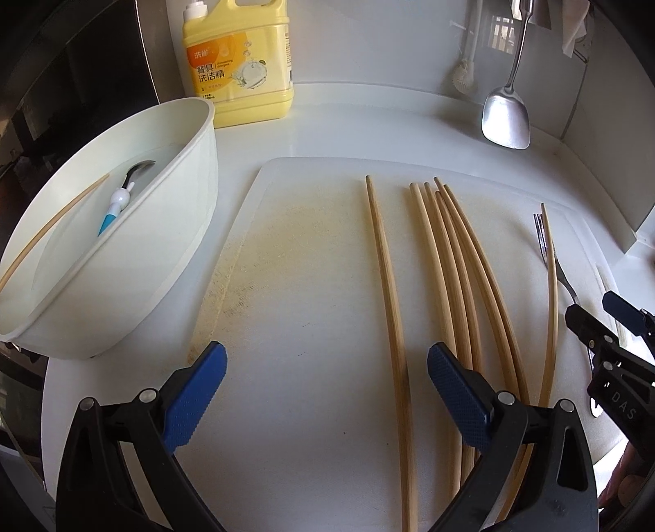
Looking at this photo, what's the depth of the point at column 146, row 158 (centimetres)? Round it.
The depth is 22 cm.

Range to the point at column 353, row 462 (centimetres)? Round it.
Roughly 9 cm from the viewpoint.

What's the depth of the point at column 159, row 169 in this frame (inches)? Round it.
8 in or so.

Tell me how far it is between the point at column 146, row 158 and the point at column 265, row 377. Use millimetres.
roughly 280 mm

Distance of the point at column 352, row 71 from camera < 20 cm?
no

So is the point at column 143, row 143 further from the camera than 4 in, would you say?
yes

